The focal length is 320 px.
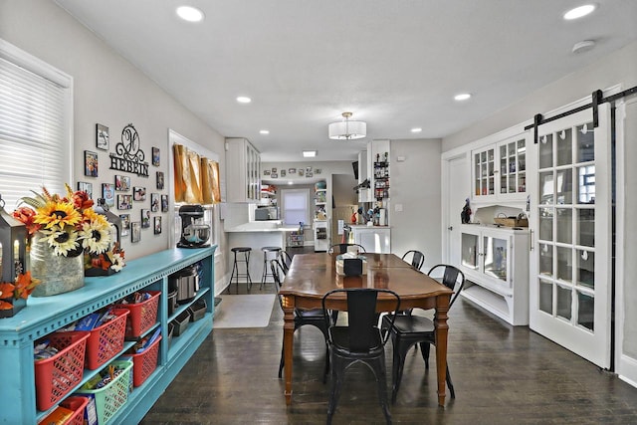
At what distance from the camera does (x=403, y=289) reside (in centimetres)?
220

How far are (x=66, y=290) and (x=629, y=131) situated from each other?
3.82 m

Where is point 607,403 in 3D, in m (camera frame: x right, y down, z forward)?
(1.95, 1.29, 2.14)

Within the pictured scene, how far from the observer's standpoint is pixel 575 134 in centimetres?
288

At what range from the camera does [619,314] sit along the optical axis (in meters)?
2.46

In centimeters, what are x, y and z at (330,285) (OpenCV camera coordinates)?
(9, 53, 231)

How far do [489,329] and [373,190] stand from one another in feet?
9.88

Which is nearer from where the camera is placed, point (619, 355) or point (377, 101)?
point (619, 355)

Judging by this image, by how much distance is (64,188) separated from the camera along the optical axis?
1961mm

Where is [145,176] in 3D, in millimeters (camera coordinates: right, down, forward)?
(-1564, -325, 2881)

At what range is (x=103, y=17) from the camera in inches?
78.4

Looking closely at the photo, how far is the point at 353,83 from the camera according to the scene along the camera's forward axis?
3.06 m

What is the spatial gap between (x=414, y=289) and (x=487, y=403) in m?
0.90

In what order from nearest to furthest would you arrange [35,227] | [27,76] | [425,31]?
[35,227] → [27,76] → [425,31]

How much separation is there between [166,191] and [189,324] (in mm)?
1352

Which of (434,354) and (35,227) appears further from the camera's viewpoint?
(434,354)

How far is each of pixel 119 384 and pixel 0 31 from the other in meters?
1.89

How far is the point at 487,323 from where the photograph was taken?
11.7 feet

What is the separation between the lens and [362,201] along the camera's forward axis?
6500 mm

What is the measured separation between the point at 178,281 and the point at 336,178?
761cm

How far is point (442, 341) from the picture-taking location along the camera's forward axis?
6.95 feet

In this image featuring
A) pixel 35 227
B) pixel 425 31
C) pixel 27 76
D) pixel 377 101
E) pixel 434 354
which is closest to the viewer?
pixel 35 227

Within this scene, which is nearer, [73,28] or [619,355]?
[73,28]
